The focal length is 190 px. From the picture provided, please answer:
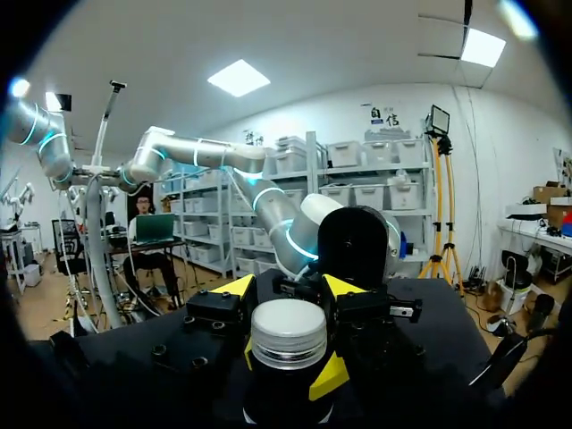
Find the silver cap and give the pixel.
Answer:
[288, 332]

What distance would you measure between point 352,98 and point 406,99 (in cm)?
73.6

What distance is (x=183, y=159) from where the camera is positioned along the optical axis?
1.859 feet

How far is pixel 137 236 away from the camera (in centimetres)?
108.0

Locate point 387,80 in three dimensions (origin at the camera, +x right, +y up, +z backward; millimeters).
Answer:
(1257, 1687, -1766)

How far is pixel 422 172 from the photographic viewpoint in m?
1.625

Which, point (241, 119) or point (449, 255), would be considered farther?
point (241, 119)

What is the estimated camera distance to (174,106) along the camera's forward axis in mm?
2320

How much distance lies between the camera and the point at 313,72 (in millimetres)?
1848

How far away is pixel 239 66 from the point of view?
5.216 ft

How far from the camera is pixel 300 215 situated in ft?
1.103

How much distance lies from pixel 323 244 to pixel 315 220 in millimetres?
150

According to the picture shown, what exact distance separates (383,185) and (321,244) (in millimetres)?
1539

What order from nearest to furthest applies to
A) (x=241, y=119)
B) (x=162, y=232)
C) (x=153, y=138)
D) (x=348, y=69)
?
(x=153, y=138), (x=162, y=232), (x=348, y=69), (x=241, y=119)

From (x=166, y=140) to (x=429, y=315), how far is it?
92.7 centimetres

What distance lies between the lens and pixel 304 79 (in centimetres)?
200.4

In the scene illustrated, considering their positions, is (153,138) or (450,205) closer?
(153,138)

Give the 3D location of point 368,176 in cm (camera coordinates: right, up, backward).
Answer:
(88.4, 39.2, -197.6)
